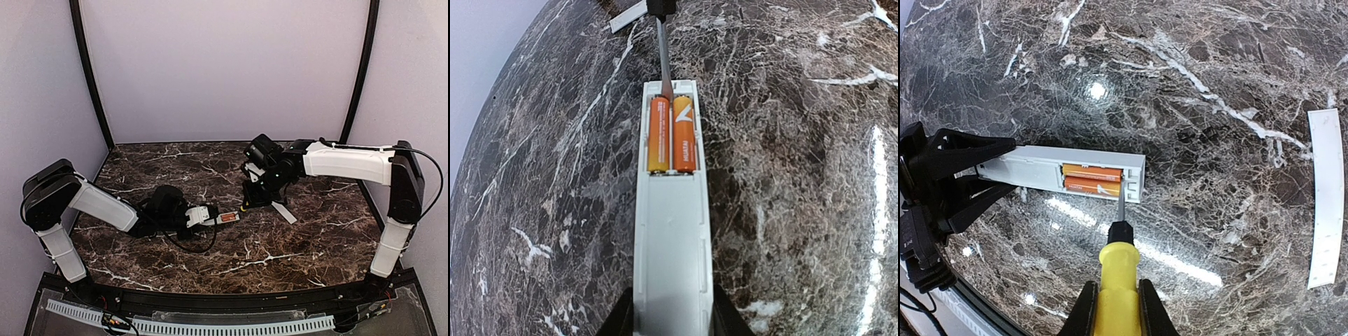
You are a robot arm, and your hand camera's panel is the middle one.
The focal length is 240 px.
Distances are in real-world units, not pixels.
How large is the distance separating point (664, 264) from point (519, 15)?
0.621 m

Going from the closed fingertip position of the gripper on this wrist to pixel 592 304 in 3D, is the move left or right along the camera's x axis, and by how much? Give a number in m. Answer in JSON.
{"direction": "left", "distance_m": 0.050}

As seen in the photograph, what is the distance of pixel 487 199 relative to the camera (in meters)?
0.232

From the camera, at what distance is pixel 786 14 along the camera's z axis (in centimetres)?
13.8

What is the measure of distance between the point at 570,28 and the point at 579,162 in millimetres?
237

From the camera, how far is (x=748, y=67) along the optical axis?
13.7 centimetres

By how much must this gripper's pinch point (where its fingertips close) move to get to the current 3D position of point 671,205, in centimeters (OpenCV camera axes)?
(-0.1, -4.0, 0.1)

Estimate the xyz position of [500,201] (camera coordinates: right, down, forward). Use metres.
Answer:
(-0.181, 0.035, 0.214)

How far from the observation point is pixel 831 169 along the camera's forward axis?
98 millimetres

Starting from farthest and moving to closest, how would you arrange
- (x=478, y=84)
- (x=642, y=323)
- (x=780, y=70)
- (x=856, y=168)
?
(x=478, y=84)
(x=780, y=70)
(x=856, y=168)
(x=642, y=323)

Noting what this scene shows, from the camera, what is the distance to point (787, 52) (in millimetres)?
128

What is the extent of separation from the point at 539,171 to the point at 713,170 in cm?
15.5

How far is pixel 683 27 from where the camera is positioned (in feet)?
0.580

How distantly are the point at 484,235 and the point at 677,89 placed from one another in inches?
10.34

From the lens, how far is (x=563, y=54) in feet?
0.842

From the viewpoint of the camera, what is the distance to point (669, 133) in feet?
0.367

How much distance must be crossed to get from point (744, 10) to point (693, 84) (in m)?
0.096

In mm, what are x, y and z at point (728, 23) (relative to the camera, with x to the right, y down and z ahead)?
(46, -112, 158)

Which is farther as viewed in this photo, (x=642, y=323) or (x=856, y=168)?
(x=856, y=168)

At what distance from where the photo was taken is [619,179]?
151 mm

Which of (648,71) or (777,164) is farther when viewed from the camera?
(648,71)

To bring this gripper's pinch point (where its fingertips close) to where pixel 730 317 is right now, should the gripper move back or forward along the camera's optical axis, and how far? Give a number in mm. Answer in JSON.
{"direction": "back", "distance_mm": 27}

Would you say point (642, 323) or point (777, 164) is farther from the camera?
point (777, 164)

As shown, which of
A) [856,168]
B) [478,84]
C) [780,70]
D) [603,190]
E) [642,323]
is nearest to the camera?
[642,323]

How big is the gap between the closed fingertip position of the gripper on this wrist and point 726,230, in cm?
4.1

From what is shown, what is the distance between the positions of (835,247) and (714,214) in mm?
63

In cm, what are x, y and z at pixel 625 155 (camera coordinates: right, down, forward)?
(-2.8, -0.9, 15.5)
